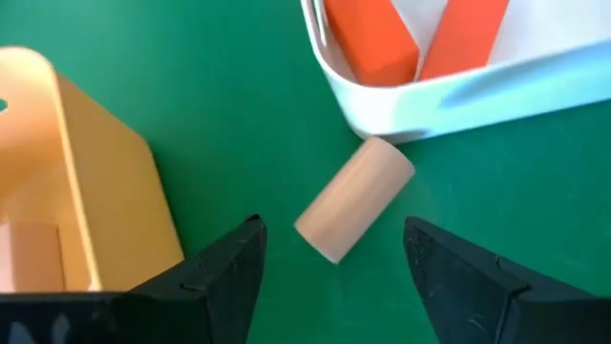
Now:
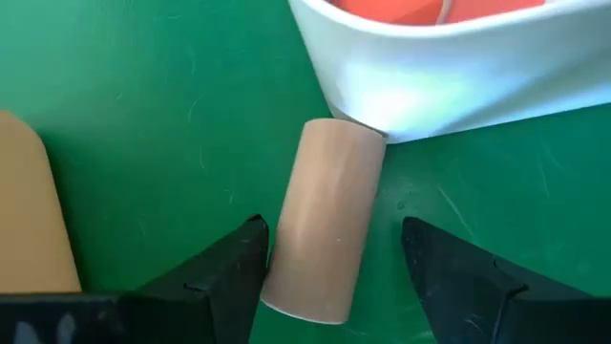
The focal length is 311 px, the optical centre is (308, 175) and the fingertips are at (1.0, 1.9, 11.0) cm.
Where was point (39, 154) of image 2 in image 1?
[149, 162]
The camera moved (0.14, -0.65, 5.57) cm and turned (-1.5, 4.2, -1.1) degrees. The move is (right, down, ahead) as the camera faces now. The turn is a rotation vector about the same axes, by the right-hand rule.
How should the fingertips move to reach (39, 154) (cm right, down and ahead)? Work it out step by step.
Match in image 1: (149, 162)
Lens distortion: small
With the camera's turn undone = (149, 162) rotated by (1.5, -4.2, 1.1) degrees = (119, 150)
Disparity in x = 119 - 39 = 80 px
Pixels from centre = 119 - 308 = -189 px
Depth = (focal length * move right - pixels from centre * move ahead) / disparity = (311 * 0.14 - (-189) * 5.57) / 80 = (43.54 - (-1052.73)) / 80 = 1096.27 / 80 = 13.7 cm
Right of the camera ~ -12.1 cm
Down from the camera ~ -0.9 cm
Offset = (right, down, depth) - fingertips = (-12.1, -0.9, 13.7) - (1.0, 1.9, 11.0) = (-13.1, -2.8, 2.7) cm
Between the fingers? no
